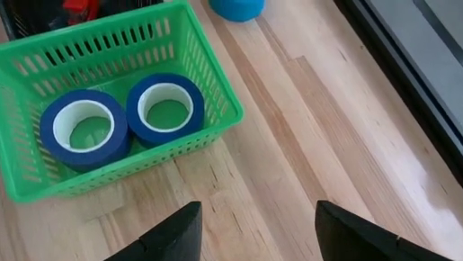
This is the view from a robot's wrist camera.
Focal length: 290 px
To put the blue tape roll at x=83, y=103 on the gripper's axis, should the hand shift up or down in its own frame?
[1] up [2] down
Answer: [1] up
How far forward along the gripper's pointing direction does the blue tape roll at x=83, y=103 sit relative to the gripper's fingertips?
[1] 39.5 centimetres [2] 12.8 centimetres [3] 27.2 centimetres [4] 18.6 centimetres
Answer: [2] 12.8 centimetres
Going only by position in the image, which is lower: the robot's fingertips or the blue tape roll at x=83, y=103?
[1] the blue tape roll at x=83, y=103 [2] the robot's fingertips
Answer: [2] the robot's fingertips
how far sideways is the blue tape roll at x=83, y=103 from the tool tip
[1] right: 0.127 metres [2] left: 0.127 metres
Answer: [2] left: 0.127 metres
